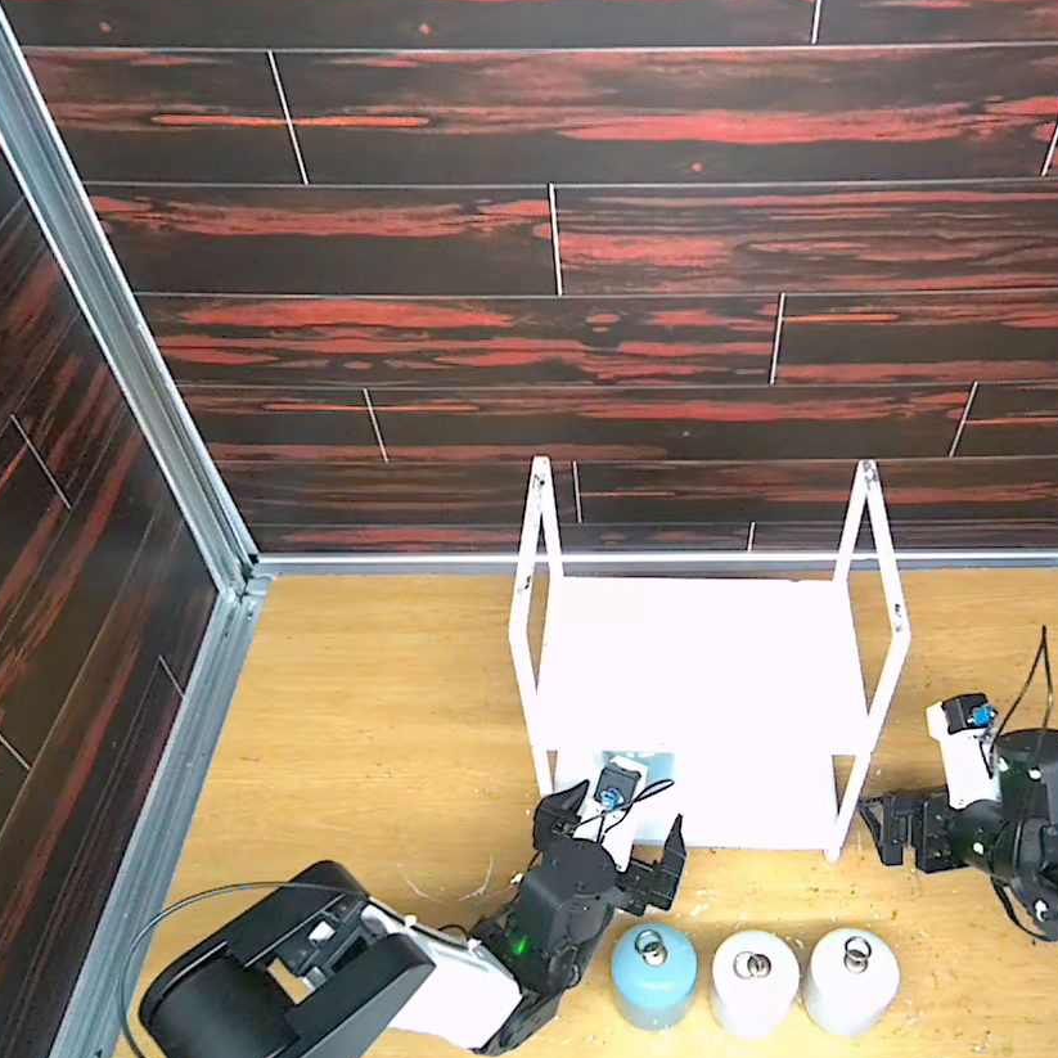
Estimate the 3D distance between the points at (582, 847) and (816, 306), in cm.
60.1
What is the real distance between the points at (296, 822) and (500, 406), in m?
0.51
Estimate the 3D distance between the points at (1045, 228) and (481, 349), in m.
0.57
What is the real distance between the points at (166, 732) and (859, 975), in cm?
82.7
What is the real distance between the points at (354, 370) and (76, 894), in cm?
60.5
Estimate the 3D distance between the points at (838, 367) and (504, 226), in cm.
37.6
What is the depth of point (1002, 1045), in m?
0.85
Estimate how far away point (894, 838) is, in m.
0.80
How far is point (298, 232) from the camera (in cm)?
90.5
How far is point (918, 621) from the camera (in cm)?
116.1
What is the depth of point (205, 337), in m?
1.00
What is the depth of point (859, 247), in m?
0.92
